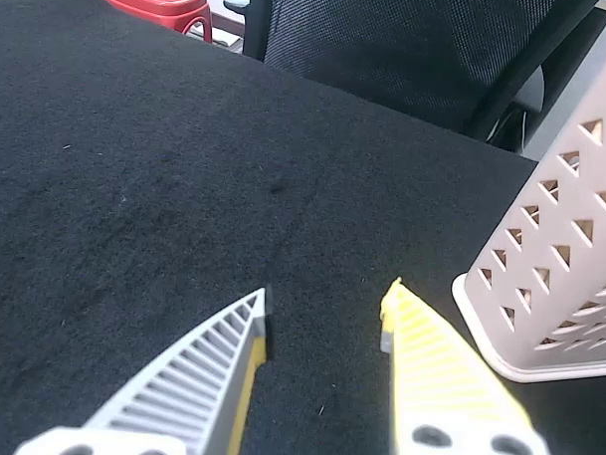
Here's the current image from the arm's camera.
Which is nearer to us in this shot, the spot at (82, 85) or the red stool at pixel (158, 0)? the spot at (82, 85)
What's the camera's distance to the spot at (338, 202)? approx. 31.3 cm
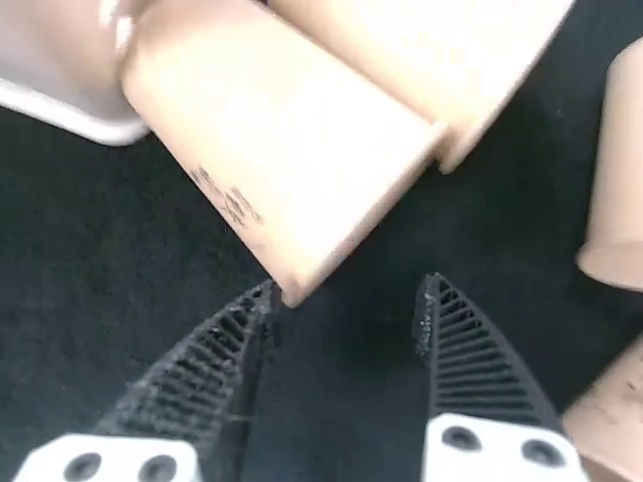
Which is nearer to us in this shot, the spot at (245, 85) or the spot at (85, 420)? the spot at (245, 85)
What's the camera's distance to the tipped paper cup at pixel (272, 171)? approx. 13.4 cm
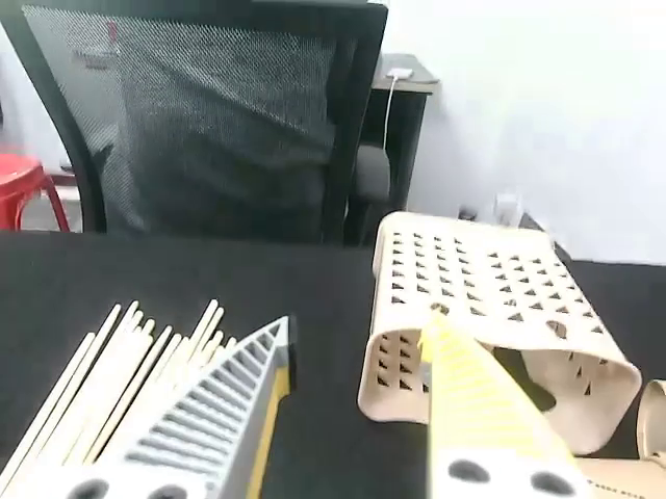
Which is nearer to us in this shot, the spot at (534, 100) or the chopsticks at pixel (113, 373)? the chopsticks at pixel (113, 373)
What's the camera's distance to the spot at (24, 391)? approx. 29.4 cm
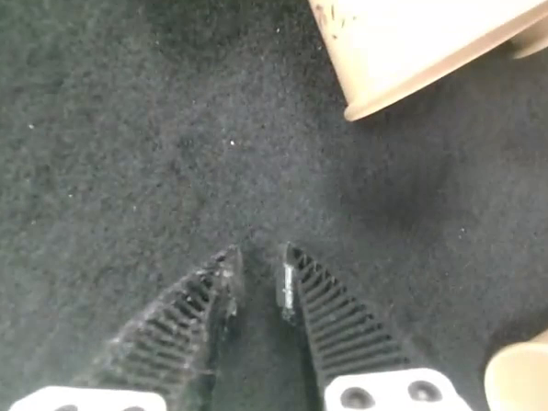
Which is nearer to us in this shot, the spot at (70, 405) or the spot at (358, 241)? the spot at (70, 405)
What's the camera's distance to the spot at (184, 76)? approx. 13.7 cm
